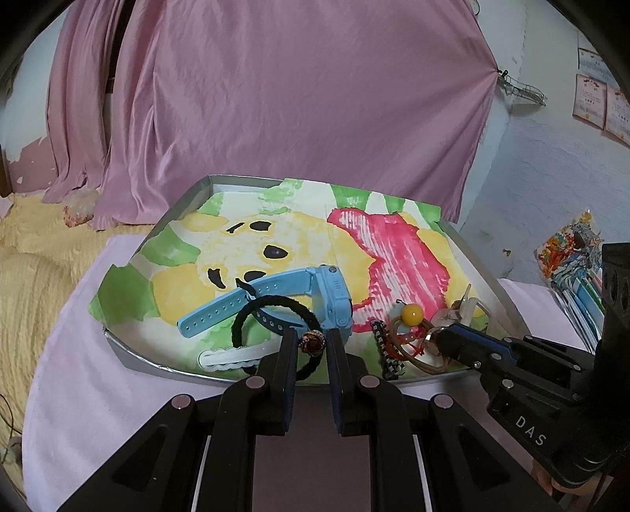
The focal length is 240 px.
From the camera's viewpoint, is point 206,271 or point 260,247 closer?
point 206,271

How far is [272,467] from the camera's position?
3.77 inches

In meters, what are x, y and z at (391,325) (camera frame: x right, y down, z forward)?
(0.059, 0.038, 0.170)

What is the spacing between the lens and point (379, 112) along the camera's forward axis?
0.736 m

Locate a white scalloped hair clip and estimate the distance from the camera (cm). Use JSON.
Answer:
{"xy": [228, 358], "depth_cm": 12.7}

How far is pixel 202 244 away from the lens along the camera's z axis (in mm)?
210

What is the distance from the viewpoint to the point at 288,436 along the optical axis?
111 millimetres

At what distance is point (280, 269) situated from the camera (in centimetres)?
21.0

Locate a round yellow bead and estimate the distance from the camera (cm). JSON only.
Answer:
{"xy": [412, 313], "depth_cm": 16.8}

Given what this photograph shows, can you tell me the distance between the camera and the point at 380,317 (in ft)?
0.623

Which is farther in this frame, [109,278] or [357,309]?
[357,309]

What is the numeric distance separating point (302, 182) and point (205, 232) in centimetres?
13.9

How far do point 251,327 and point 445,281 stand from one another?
22.3 cm

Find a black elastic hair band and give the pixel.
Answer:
(272,301)

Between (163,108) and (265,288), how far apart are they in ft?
2.685

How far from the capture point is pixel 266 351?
134 millimetres

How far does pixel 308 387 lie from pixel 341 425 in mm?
56

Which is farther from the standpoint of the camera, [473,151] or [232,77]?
[473,151]

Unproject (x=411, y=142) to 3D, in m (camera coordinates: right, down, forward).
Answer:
(0.400, -0.530, 0.808)

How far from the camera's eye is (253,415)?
0.067 m

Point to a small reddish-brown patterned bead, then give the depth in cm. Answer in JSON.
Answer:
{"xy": [312, 342], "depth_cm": 12.6}
